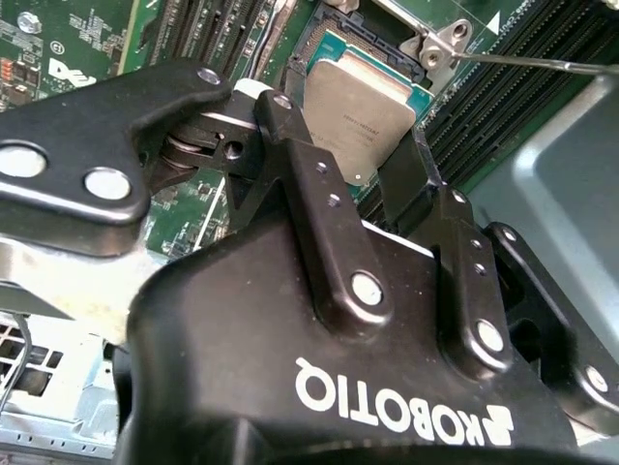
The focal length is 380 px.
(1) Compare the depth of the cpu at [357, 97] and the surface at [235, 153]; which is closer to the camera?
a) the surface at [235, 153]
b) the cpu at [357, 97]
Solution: a
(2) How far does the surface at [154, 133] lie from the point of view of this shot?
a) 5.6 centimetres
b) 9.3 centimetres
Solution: b
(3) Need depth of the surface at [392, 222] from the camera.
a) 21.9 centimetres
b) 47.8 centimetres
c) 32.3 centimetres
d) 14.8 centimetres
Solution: d
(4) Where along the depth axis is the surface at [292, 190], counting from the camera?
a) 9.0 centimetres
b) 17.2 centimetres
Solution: a
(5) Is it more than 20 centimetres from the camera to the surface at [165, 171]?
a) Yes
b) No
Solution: b
